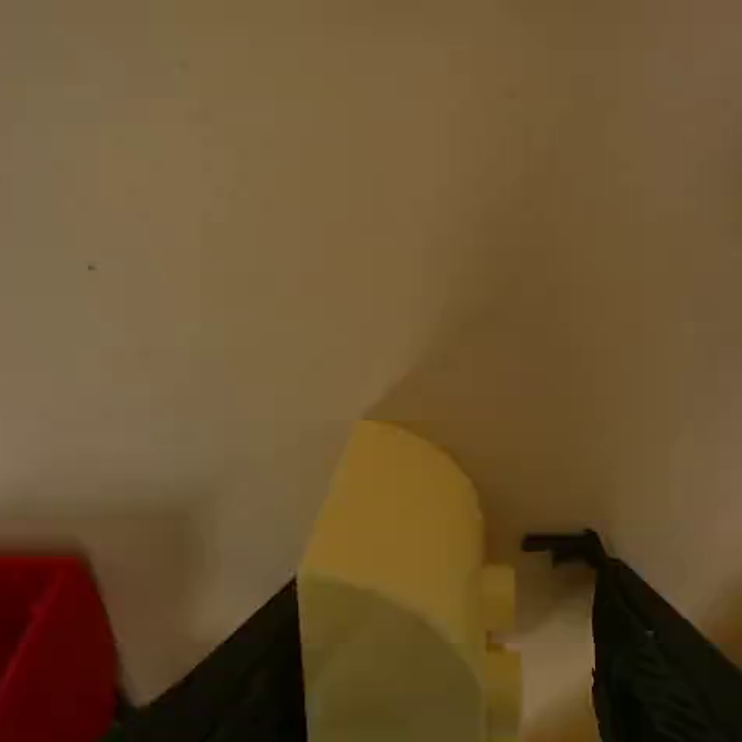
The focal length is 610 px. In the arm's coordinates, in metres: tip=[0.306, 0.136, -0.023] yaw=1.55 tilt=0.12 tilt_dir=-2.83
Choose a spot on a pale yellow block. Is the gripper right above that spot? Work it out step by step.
Pale yellow block: at (393, 580)
Where the gripper would land: (463, 584)
Offset right in the image ≈ -0.007 m
Offset up in the image ≈ 0.025 m
Image right, in the arm's axes = (cos(yaw), sin(yaw)) = (cos(1.55), sin(1.55)) = (0.021, 1.000)
Image up, in the arm's axes = (-sin(yaw), cos(yaw)) = (-1.000, 0.021)
Move = offset right * image right + offset up * image up = -0.007 * (0.021, 1.000) + 0.025 * (-1.000, 0.021) = (-0.025, -0.006) m
Goal = tip + move = (0.306, 0.136) + (-0.025, -0.006) = (0.281, 0.130) m
Length of the move = sqrt((-0.025)^2 + (-0.006)^2) = 0.026 m
Lined up (within 0.02 m)? 0.026 >= 0.02, so no
